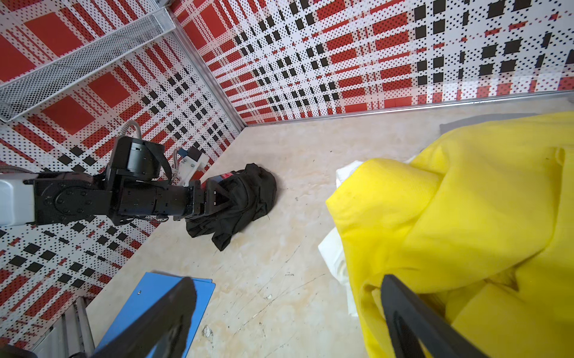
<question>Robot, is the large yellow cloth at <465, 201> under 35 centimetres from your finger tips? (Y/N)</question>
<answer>Y.</answer>
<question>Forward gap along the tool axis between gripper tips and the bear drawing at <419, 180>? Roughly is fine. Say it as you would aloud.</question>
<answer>Bear drawing not visible.</answer>
